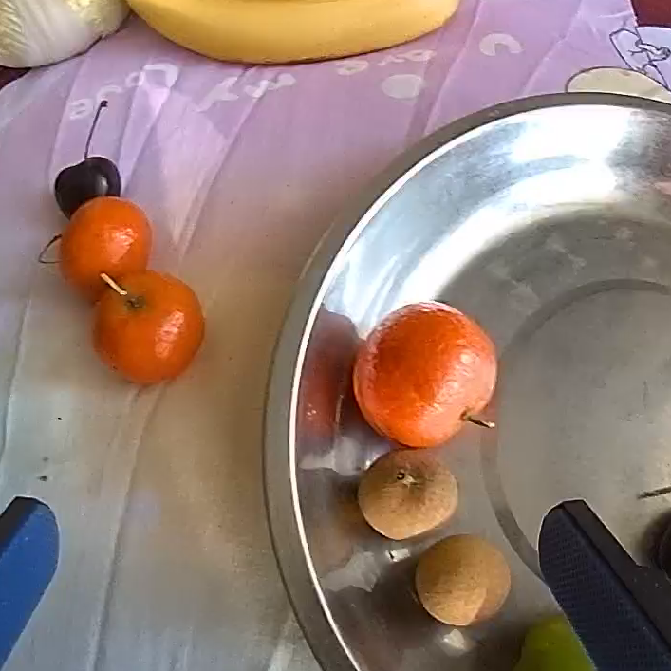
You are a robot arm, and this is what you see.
<question>As the camera sees it, how much left or right, up or down, and forward or back does the steel bowl at pixel column 670, row 293 need to travel to get to the small tan longan at pixel column 406, row 494?</question>
<answer>10.6 cm to the left, 5.6 cm down, 3.2 cm back</answer>
<question>Is the small tan longan less than 1.2 cm wide from edge to edge?</question>
<answer>No</answer>
